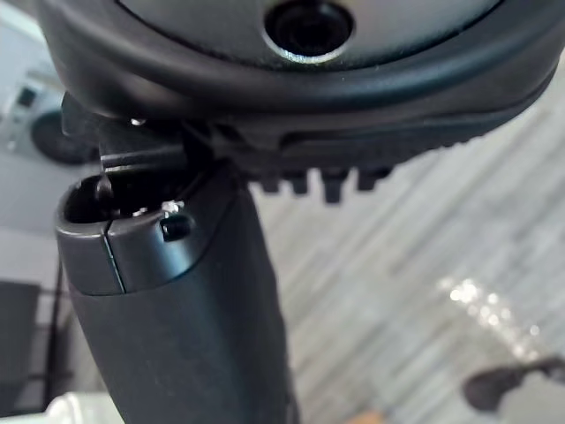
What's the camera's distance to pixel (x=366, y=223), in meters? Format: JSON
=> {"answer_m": 0.728}
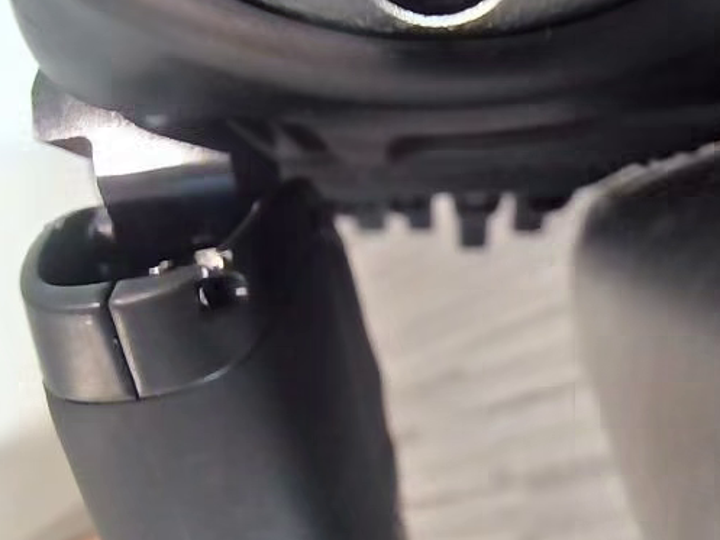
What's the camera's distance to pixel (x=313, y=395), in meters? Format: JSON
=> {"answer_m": 0.063}
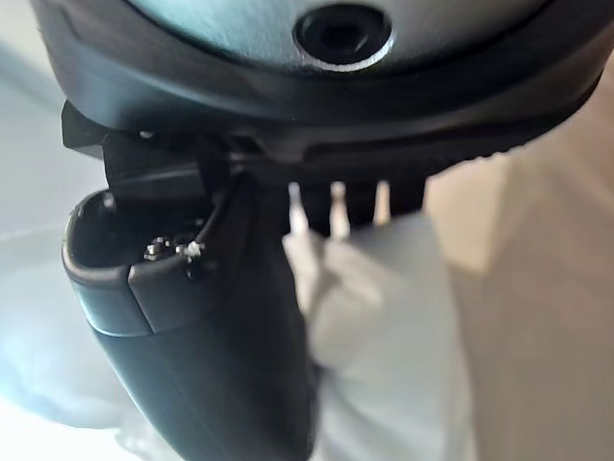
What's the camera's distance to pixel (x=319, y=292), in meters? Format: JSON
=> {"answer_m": 0.115}
